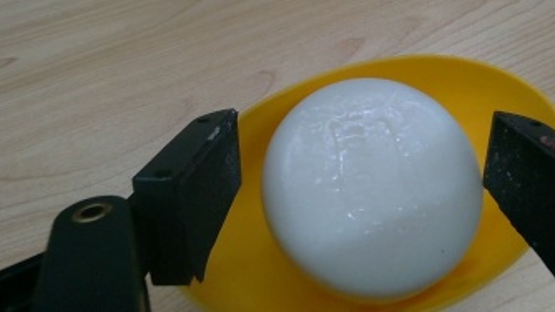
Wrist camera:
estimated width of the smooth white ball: 0.061 metres.
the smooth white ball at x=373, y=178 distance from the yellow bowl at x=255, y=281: 0.047 metres.
